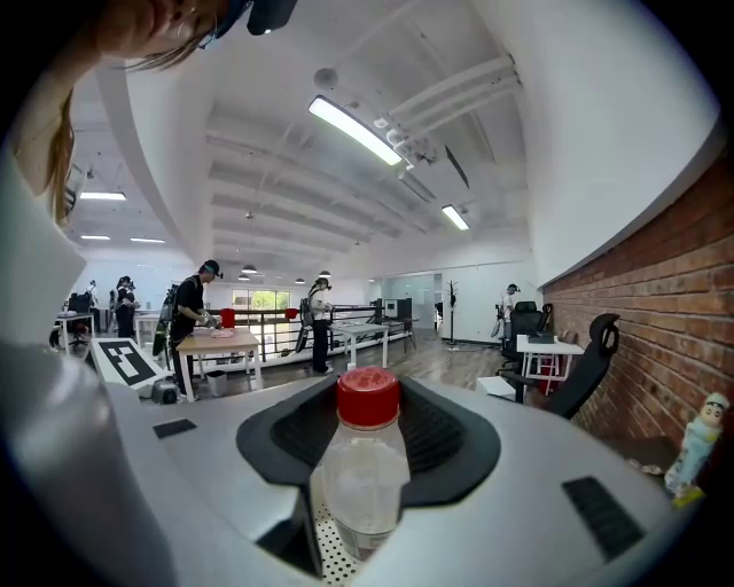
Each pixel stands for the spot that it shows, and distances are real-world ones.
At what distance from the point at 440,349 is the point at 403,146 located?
413.1cm

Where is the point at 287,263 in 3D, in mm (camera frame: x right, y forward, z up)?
(-2980, 5879, 1040)

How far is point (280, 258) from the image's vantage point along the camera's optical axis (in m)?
5.842

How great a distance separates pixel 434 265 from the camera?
5.095 meters

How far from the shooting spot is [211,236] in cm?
432.8

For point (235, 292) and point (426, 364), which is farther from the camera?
point (235, 292)

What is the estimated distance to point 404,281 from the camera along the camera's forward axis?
5749 millimetres

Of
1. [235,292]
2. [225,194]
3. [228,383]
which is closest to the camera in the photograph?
[228,383]

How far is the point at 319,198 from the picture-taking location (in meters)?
3.804

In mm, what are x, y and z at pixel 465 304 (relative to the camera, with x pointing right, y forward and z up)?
(2667, 4449, -355)

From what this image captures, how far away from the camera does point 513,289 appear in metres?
3.453

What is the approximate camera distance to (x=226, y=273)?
16.838 feet

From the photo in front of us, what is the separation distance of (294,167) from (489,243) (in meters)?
4.823

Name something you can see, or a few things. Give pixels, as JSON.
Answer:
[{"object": "clear bottle", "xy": [365, 483]}]

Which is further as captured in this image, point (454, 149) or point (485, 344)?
point (485, 344)

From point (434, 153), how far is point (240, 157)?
311.0 centimetres

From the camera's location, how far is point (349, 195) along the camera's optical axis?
3.700 m

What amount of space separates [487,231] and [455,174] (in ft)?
9.781
